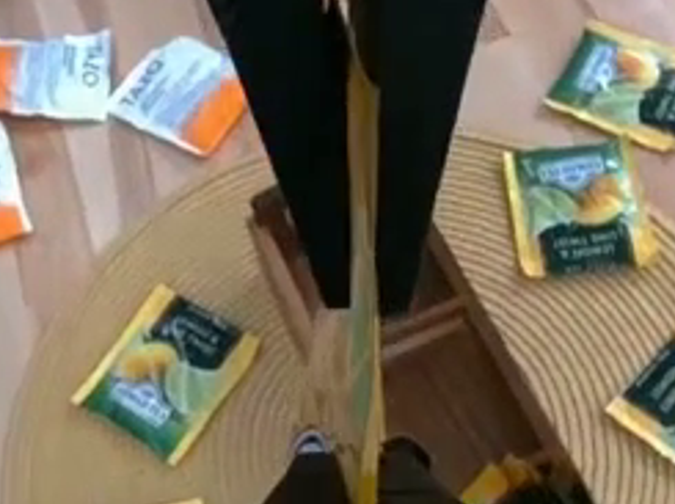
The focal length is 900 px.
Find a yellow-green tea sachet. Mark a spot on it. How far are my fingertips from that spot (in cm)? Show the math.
Where the fingertips would meet: at (369, 500), depth ≈ 10.9 cm
Yellow-green tea sachet: at (577, 207), depth ≈ 45.2 cm
Ahead = object depth − fingertip depth = 45.2 − 10.9 = 34.3 cm
Right of the fingertips ≈ 13.8 cm
Down from the fingertips ≈ -8.9 cm
Total distance = √(ahead² + right² + down²) = √(34.3² + 13.8² + (-8.9)²) = 38.0 cm
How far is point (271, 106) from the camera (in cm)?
9.5
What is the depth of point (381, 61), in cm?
9.2
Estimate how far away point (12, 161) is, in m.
0.52
